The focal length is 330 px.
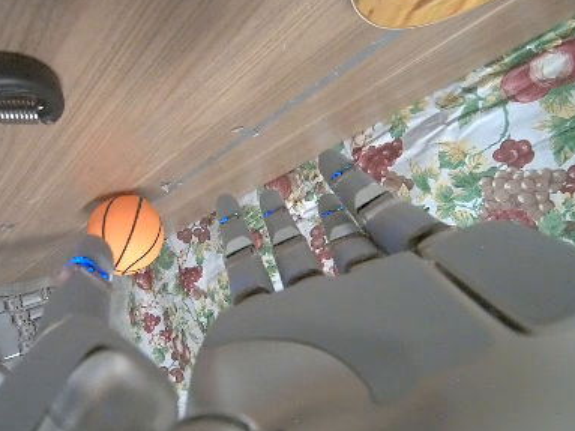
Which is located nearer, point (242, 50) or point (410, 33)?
point (242, 50)

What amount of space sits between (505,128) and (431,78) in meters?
0.130

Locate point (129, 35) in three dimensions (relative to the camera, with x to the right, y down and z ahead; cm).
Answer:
(-10.9, -11.5, 21.5)

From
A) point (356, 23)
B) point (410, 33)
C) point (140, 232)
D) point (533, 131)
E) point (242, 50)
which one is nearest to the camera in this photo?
point (242, 50)

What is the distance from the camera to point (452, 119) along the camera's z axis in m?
0.572

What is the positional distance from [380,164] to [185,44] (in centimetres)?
44.6

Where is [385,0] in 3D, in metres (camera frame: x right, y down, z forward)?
(0.074, -0.157, 0.283)

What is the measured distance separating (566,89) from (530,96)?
0.118 feet

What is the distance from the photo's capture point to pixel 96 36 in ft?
0.672

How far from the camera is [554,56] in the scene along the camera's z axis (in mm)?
519

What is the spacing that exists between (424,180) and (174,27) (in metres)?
0.472

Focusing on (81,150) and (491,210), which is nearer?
(81,150)

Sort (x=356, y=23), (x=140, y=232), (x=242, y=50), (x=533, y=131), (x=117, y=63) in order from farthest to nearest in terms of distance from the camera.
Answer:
(x=533, y=131), (x=140, y=232), (x=356, y=23), (x=242, y=50), (x=117, y=63)

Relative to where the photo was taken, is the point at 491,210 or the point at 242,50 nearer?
the point at 242,50

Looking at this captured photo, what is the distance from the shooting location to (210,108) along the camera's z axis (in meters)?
0.350

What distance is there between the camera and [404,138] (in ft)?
1.981

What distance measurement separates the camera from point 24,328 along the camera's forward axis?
0.473m

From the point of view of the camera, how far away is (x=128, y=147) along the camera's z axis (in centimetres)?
35.7

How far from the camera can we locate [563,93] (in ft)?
1.701

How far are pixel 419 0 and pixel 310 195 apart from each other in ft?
1.391

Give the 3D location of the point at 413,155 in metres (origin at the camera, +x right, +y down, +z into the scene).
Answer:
(0.201, -0.091, 0.595)

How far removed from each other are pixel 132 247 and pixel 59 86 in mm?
269

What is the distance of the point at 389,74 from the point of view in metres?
0.447
